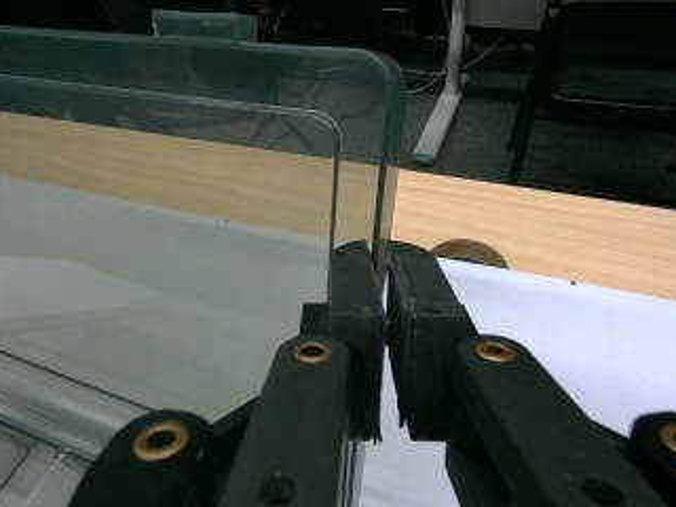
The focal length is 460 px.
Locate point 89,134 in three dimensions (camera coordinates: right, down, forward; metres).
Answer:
(-0.073, -0.035, 0.134)

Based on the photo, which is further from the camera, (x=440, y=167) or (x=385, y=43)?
(x=385, y=43)

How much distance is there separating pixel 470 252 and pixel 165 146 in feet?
0.684

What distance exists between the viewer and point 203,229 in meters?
0.132

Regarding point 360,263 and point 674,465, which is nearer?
point 674,465

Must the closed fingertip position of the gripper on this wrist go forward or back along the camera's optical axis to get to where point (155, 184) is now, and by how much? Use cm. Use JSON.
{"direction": "forward", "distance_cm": 2.1}

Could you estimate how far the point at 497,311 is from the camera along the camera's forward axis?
0.736 feet

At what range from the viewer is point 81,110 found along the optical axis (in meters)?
0.131

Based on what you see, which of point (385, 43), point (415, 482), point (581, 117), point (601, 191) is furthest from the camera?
point (385, 43)

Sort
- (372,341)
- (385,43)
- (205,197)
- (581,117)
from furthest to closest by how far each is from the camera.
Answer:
(385,43) → (581,117) → (205,197) → (372,341)

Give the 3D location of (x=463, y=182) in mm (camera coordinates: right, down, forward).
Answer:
(90, -51, 330)

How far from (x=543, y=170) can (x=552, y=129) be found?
0.206 meters

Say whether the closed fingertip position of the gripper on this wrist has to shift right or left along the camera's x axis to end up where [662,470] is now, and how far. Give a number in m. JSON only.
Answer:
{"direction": "right", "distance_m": 0.028}

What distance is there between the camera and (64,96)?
13.0 cm

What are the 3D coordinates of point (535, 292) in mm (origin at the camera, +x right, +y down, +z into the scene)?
(99, 19, 228)

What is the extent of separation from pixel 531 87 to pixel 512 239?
703mm

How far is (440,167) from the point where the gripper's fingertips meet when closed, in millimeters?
1275

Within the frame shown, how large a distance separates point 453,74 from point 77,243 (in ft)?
4.935

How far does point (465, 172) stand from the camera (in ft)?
4.282

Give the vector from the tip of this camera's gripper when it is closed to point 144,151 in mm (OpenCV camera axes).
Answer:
(-63, -35, 16)

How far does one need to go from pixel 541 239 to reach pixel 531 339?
3.82 inches

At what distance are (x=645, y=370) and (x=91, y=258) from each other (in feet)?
0.748

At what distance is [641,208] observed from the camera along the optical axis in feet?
0.976

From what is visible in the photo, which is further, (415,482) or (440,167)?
(440,167)

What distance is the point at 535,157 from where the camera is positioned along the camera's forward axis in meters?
1.335

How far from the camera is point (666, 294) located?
25.3 centimetres

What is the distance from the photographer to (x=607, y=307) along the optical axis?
21.9cm
